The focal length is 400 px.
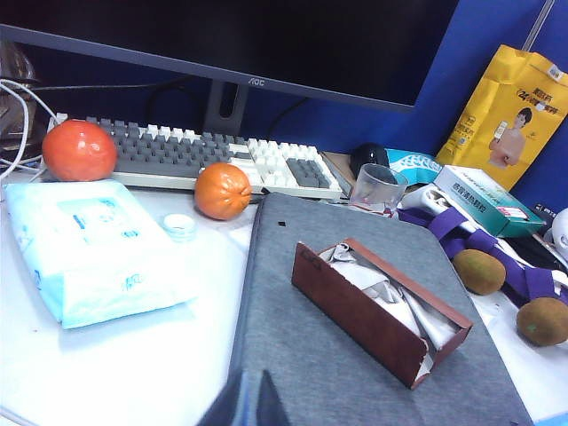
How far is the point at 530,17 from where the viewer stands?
0.825 meters

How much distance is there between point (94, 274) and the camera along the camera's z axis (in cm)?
34.5

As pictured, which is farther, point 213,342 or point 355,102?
point 355,102

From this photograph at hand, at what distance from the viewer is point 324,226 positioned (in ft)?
1.802

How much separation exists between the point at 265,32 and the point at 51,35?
10.13 inches

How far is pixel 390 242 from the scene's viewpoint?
55.7 centimetres

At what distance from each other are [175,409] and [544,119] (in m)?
0.877

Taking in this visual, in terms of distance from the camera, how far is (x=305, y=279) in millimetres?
420

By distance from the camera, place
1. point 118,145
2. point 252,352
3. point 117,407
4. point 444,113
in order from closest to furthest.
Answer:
point 117,407 → point 252,352 → point 118,145 → point 444,113

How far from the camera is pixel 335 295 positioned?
1.278 ft

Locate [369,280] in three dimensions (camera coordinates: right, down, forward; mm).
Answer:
(86, 73, 442)

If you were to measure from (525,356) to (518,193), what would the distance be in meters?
0.565

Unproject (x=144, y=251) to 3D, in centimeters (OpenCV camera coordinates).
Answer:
(-14.2, 3.6, 38.8)

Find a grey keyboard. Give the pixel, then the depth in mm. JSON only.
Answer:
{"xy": [194, 153], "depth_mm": 620}

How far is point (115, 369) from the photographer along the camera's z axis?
1.050 ft

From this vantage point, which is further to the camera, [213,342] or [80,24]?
[80,24]

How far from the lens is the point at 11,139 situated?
509 millimetres

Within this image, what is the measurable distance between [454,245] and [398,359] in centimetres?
32.0
